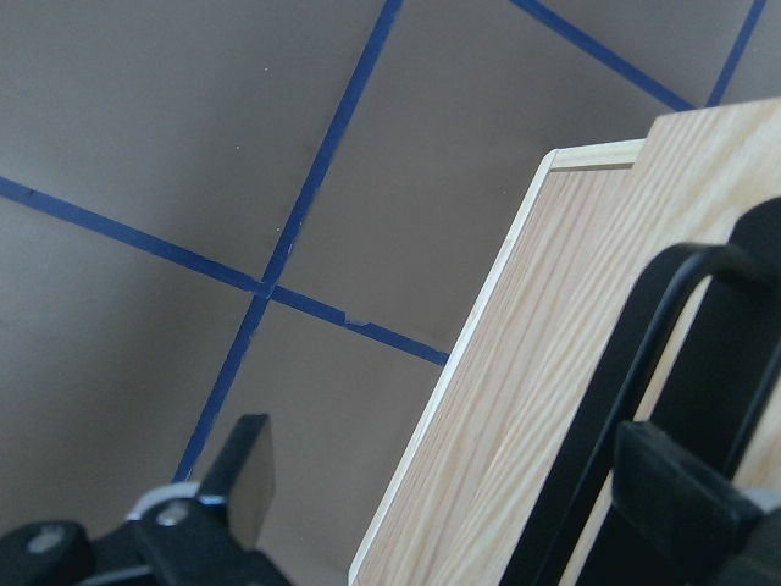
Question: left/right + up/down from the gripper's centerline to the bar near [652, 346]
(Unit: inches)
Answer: Move 1.9 inches to the right and 1.2 inches up to align with the bar near [652, 346].

